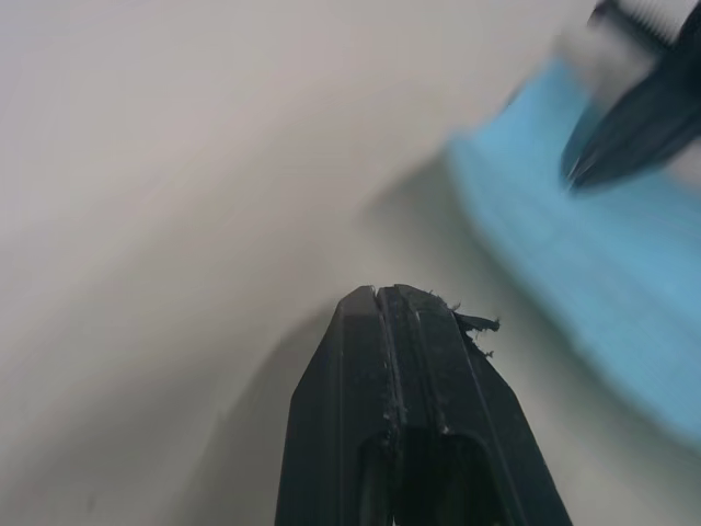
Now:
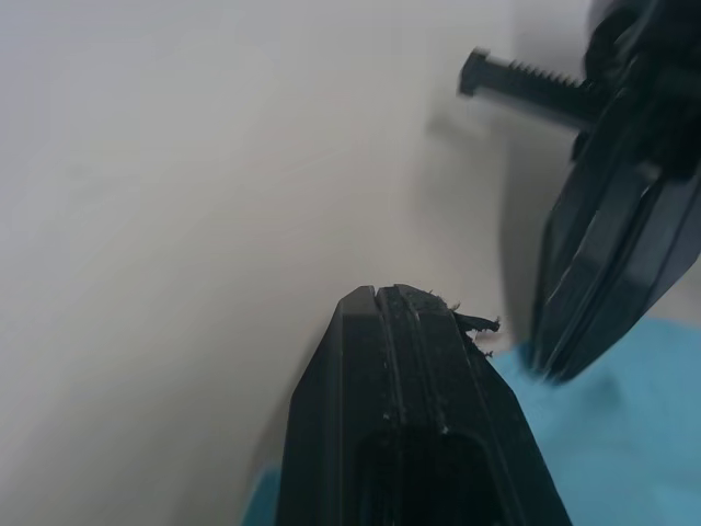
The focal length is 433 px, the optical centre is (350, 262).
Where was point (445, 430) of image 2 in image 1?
on the gripper
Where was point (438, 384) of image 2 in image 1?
on the gripper
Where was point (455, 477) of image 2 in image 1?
on the gripper
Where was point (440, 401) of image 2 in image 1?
on the gripper
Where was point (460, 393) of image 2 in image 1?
on the gripper
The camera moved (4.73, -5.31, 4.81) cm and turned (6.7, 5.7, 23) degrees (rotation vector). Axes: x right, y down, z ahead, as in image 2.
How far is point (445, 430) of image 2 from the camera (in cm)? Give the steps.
Same point in image 1: it moves with the camera, so can't triangulate
Estimated depth ≈ 5.6 cm
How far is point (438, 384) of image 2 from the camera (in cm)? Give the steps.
Same point in image 1: it moves with the camera, so can't triangulate
Estimated depth ≈ 6.1 cm
